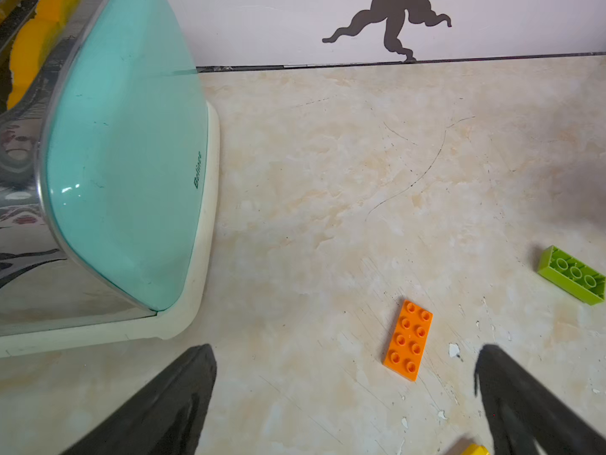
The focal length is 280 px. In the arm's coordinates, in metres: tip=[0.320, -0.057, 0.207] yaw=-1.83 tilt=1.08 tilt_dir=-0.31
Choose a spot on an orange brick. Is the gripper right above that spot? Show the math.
Orange brick: at (405, 350)
Spot straight below the gripper: (318, 392)
Gap right in the picture ~ 0.082 m
Gap up in the picture ~ 0.032 m
Picture right, in the arm's axes = (cos(yaw), sin(yaw)) = (cos(-1.83), sin(-1.83)) = (-0.256, -0.967)
Picture up, in the arm's axes = (-sin(yaw), cos(yaw)) = (0.967, -0.256)
Move = gap right * picture right + gap up * picture up = 0.082 * (-0.256, -0.967) + 0.032 * (0.967, -0.256) = (0.010, -0.087) m
New position = tip + move = (0.320, -0.057) + (0.010, -0.087) = (0.330, -0.144) m
Distance to move = sqrt(0.010**2 + (-0.087)**2) = 0.088 m
Lined up (within 0.02 m)? 0.088 >= 0.02, so no
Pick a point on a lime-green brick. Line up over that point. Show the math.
Lime-green brick: at (561, 267)
Spot straight below the gripper: (318, 392)
Gap right in the picture ~ 0.274 m
Gap up in the picture ~ 0.114 m
Picture right, in the arm's axes = (cos(yaw), sin(yaw)) = (cos(-1.83), sin(-1.83)) = (-0.256, -0.967)
Picture up, in the arm's axes = (-sin(yaw), cos(yaw)) = (0.967, -0.256)
Move = gap right * picture right + gap up * picture up = 0.274 * (-0.256, -0.967) + 0.114 * (0.967, -0.256) = (0.040, -0.294) m
New position = tip + move = (0.320, -0.057) + (0.040, -0.294) = (0.360, -0.351) m
Distance to move = sqrt(0.040**2 + (-0.294)**2) = 0.297 m
Lined up to begin with (within 0.02 m)? 0.297 >= 0.02, so no
